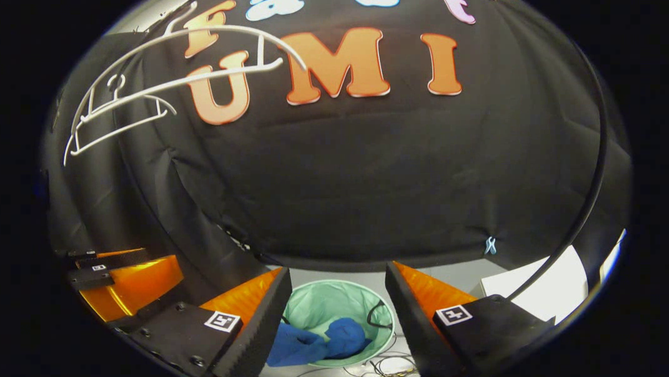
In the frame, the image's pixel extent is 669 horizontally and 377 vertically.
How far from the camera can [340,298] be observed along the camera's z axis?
1.959 ft

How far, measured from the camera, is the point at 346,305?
23.35 inches

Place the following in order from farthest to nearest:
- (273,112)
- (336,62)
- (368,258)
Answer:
(368,258) → (273,112) → (336,62)

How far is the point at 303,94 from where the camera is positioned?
61.8 cm

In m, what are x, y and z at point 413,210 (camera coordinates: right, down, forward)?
(0.367, 0.117, 0.880)

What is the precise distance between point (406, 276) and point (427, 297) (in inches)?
1.28

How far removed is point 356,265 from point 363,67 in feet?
3.733

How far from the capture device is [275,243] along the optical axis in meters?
1.050

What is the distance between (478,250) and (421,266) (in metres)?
0.389

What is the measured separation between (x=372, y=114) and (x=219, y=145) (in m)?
0.631

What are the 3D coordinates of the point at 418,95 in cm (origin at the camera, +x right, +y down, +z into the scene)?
(31.5, -38.6, 62.2)

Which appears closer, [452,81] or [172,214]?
[452,81]

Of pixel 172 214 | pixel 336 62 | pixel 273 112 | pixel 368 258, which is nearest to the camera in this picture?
pixel 336 62

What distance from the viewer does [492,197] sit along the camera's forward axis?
818 millimetres

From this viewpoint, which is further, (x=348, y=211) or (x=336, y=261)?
(x=336, y=261)

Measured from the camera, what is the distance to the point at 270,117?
2.172ft

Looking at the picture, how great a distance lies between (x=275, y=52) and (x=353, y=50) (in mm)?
273

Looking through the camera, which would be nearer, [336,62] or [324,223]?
[336,62]

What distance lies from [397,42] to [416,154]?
51.5 centimetres

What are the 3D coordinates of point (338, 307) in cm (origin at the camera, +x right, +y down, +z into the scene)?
(1.8, 49.0, 61.0)

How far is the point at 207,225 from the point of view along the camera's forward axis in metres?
0.880

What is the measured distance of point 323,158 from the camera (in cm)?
76.5

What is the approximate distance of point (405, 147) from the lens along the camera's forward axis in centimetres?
73.1
